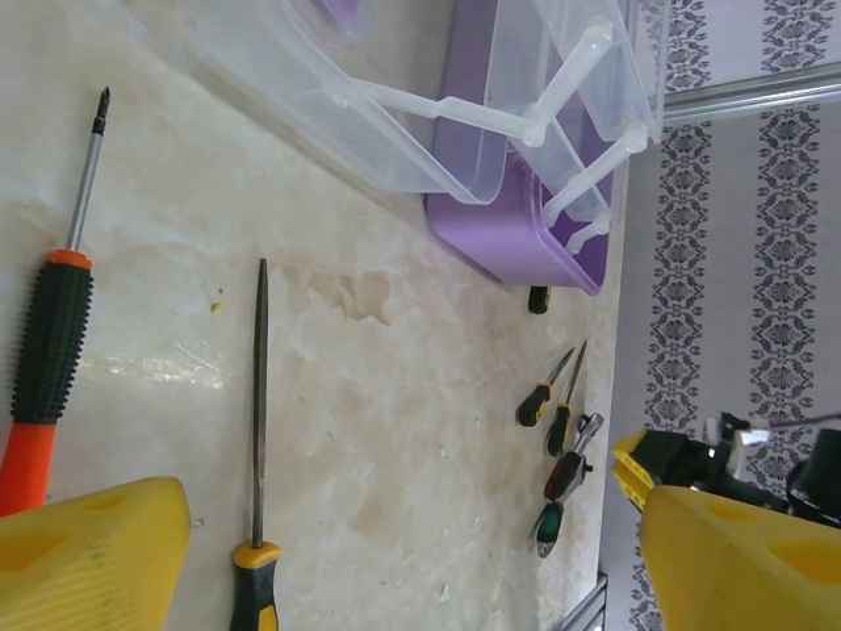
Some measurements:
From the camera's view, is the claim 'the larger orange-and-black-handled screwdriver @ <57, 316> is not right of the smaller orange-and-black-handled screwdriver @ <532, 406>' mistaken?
no

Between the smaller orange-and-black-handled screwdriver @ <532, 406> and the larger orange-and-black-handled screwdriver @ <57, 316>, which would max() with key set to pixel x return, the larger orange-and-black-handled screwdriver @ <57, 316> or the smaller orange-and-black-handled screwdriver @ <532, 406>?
the smaller orange-and-black-handled screwdriver

